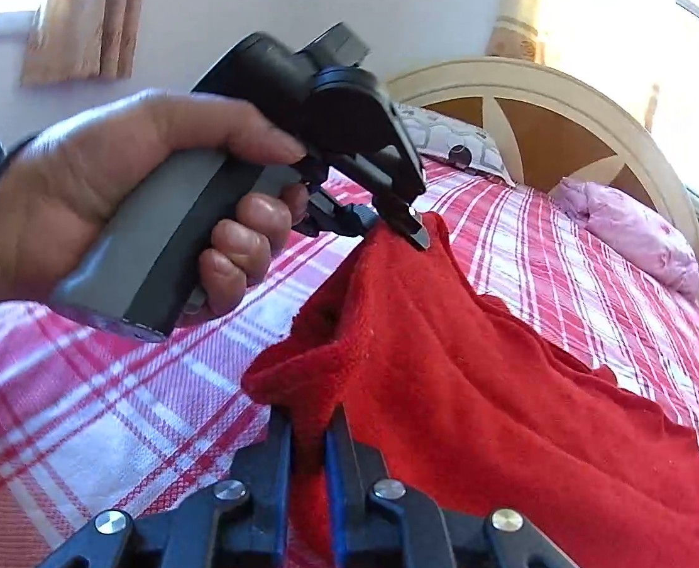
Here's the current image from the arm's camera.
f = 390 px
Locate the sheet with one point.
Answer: <109, 447>
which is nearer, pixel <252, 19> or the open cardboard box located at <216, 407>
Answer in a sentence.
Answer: This photo doesn't show any open cardboard box.
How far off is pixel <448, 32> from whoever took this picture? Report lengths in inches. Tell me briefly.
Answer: 58.7 inches or so.
